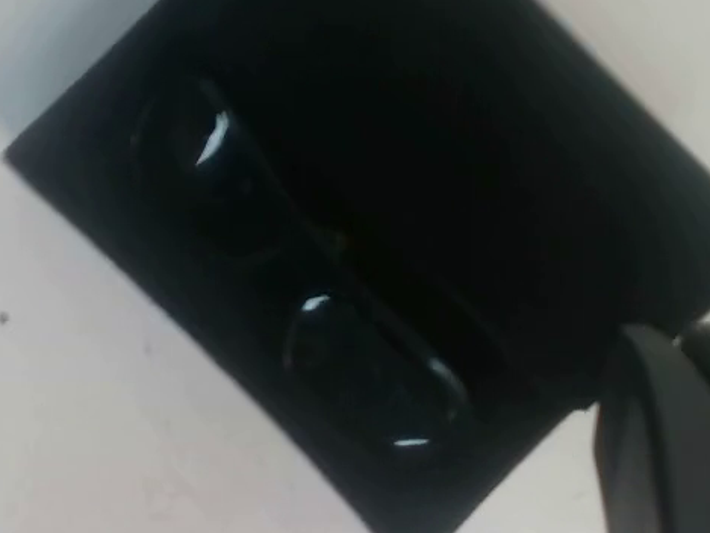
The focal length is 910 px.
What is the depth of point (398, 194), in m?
0.254
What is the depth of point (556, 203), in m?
0.245
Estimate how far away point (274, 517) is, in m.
0.288
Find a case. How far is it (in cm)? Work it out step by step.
Pixel: (483, 106)
Edge pixels: (212, 355), (553, 20)
Apparent size = √((553 - 212)² + (355 - 20)²) = 478 px
Real size ≈ 13.1 cm
Depth = focal length · real size / apparent size = 910 · 13.1 / 478 = 24.9 cm
